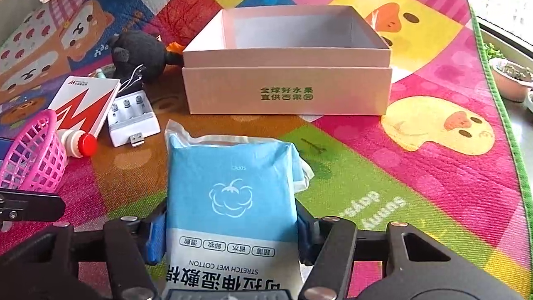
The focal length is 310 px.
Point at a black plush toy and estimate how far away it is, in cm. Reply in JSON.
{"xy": [133, 47], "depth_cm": 37.5}
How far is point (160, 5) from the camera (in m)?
0.536
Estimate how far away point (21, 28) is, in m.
0.675
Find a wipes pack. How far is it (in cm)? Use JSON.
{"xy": [232, 237], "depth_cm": 11.1}
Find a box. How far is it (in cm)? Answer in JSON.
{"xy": [271, 59], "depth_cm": 27.2}
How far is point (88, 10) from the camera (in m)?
0.599
